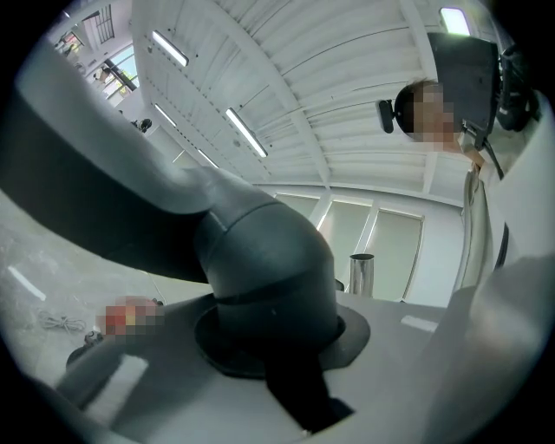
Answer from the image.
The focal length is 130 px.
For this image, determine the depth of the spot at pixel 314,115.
approximately 1.60 metres
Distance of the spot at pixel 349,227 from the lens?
approximately 2.11 metres
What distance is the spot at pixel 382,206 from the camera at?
approximately 1.86 metres
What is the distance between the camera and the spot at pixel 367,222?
approximately 1.87 metres
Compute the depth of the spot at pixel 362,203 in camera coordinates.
approximately 2.15 metres
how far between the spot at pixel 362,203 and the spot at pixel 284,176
approximately 2.14 metres
